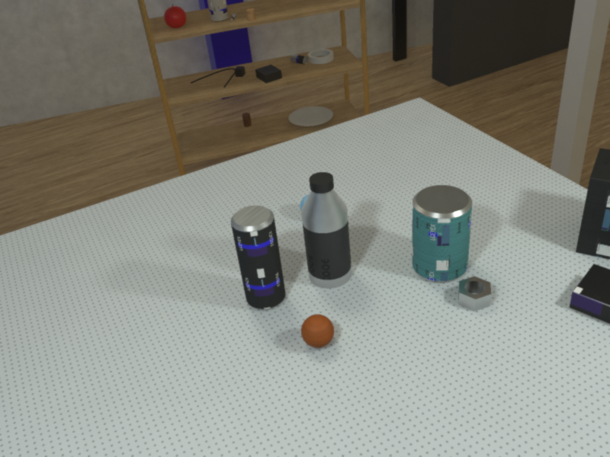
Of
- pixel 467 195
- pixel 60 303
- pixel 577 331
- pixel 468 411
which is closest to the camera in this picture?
pixel 468 411

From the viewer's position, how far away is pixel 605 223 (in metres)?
0.82

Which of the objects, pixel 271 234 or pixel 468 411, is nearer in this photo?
pixel 468 411

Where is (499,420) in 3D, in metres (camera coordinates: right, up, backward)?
(0.201, -0.199, -0.660)

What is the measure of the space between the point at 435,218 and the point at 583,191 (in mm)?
337

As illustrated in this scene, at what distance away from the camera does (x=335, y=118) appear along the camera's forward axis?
106.66 inches

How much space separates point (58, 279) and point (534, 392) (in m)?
0.66

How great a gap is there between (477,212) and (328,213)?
28.8 centimetres

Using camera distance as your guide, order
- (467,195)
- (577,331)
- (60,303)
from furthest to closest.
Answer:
(60,303) > (467,195) > (577,331)

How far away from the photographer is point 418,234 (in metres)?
0.81

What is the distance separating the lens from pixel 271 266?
790 mm

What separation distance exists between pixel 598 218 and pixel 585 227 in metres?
0.02

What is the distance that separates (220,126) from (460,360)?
217.4cm

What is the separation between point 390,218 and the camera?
0.97 metres

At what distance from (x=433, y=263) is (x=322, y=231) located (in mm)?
151

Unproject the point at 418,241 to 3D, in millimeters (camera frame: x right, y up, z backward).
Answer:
(146, -17, -821)

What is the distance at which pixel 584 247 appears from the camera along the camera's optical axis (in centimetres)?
85.3

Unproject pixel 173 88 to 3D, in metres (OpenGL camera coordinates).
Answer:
(-0.517, 0.550, -2.503)

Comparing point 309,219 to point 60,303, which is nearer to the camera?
point 309,219

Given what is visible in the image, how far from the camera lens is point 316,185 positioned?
30.57 inches

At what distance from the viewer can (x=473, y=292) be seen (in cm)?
81.7

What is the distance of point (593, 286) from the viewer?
2.519 feet
